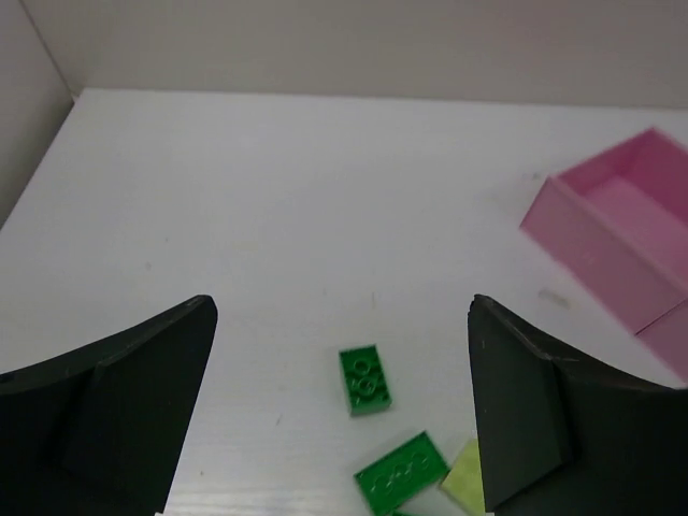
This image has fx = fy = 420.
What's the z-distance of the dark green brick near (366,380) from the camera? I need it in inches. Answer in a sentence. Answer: The camera is separated from the dark green brick near (366,380) by 12.6 in.
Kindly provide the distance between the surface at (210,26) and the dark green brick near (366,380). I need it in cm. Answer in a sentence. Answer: The distance of the surface at (210,26) from the dark green brick near (366,380) is about 45.7 cm.
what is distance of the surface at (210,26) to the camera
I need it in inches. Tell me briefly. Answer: The surface at (210,26) sits 20.0 in from the camera.
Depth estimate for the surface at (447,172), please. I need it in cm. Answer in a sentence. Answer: Measured from the camera, the surface at (447,172) is 47.2 cm away.
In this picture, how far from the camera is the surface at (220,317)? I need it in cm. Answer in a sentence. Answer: In this image, the depth of the surface at (220,317) is roughly 35.9 cm.
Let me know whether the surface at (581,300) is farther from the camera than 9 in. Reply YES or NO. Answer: YES.
